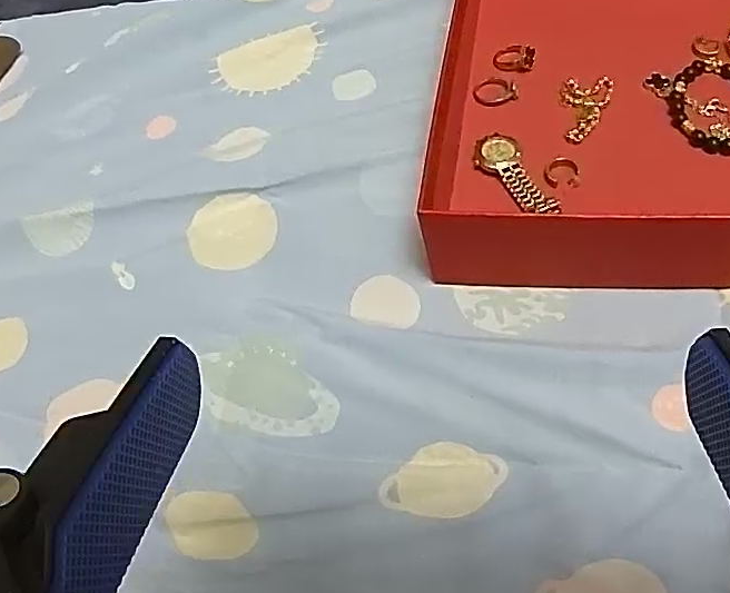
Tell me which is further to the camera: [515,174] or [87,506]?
[515,174]

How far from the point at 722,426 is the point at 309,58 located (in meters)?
0.357

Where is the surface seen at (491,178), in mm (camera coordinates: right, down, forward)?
(60, -56, 323)

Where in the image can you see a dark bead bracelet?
(716,106)

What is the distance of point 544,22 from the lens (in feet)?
1.246

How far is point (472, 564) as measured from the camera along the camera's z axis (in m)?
0.230

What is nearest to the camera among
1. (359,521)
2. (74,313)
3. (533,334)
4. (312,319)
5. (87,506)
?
(87,506)

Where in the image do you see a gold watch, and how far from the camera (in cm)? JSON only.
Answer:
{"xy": [515, 170], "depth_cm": 31.8}

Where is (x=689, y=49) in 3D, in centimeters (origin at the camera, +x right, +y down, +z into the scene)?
(18.6, -13.7, 34.5)

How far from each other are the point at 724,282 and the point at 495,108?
6.03 inches

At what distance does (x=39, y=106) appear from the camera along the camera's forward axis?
0.418 meters

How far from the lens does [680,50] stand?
347 mm

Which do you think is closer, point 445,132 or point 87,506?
point 87,506

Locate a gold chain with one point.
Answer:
(584, 100)

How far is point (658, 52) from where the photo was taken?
348 millimetres

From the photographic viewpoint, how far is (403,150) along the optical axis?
13.50 inches

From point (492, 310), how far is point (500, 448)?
0.201 feet

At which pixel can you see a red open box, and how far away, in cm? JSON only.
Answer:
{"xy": [699, 245], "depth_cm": 24.3}

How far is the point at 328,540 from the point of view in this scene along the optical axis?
0.244 m

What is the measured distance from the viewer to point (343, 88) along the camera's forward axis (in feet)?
1.237

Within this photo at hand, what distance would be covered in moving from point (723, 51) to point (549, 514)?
27.9 centimetres
